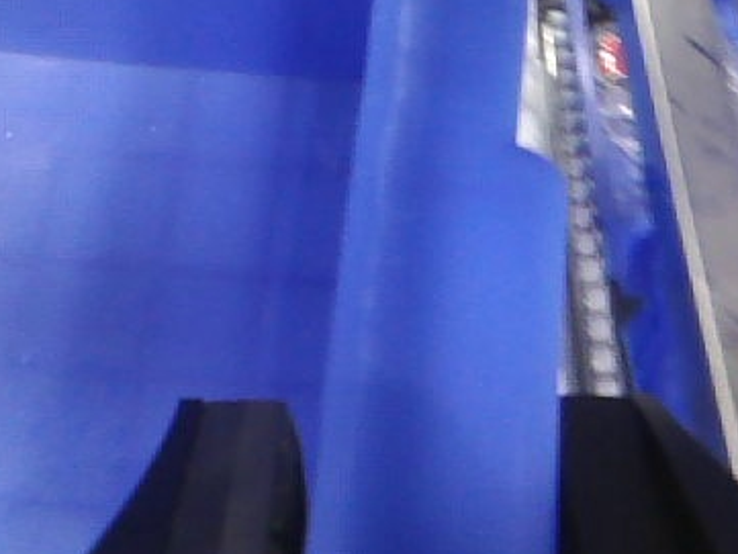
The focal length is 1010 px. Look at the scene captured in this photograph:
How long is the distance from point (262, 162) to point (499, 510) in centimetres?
20.7

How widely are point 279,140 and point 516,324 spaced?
202mm

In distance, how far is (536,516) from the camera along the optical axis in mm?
92

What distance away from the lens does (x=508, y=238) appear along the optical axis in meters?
0.101

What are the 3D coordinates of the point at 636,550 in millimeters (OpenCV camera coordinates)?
(23, 23, 87)

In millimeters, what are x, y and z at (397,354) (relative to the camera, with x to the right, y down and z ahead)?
(3, 7, 97)

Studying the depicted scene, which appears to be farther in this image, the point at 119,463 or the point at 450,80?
the point at 119,463

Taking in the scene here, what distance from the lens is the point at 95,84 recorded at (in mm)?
295

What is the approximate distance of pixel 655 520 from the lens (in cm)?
9.1

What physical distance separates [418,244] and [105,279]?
19.4cm

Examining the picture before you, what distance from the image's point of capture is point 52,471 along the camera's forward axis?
26.2cm

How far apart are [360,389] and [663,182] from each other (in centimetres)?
41.3

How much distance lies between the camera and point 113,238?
11.11 inches

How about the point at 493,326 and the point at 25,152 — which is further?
the point at 25,152

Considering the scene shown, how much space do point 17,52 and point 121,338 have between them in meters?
0.094

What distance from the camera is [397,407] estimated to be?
0.095 meters

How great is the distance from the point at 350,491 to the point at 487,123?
0.040 metres

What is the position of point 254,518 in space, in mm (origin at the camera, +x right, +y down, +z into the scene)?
(-10, 21, 93)

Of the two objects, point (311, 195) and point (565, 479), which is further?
point (311, 195)

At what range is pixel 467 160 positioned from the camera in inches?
4.07

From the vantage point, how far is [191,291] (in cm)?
27.8
